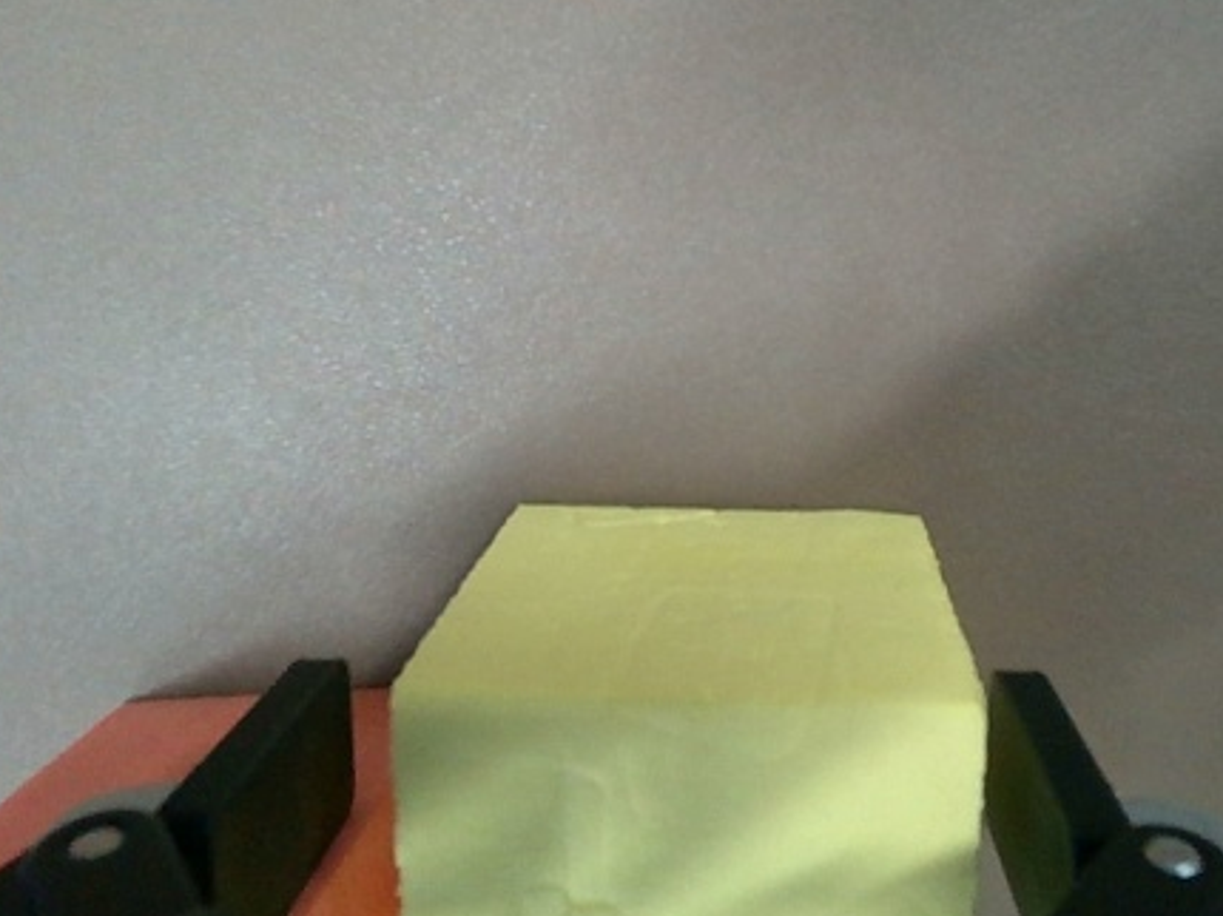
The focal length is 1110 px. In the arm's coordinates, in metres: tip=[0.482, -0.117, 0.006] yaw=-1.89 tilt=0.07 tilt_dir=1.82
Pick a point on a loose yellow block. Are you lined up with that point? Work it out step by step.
Loose yellow block: at (686, 758)
Where the gripper would land: (670, 727)
Error right in the picture ≈ 0.008 m
Error up in the picture ≈ 0.021 m, ignoring height (the point only appears below the landing spot because of the viewpoint)
Picture right, in the arm's axes = (cos(yaw), sin(yaw)) = (cos(-1.89), sin(-1.89)) = (-0.314, -0.949)
Picture up, in the arm's axes = (-sin(yaw), cos(yaw)) = (0.949, -0.314)
Move = error right × picture right + error up × picture up = 0.008 × (-0.314, -0.949) + 0.021 × (0.949, -0.314) = (0.017, -0.014) m
New position = tip + move = (0.482, -0.117) + (0.017, -0.014) = (0.499, -0.131) m
Distance to move = √(0.017² + (-0.014)²) = 0.022 m
Lined up (within 0.02 m)? 0.022 ≥ 0.02, so no
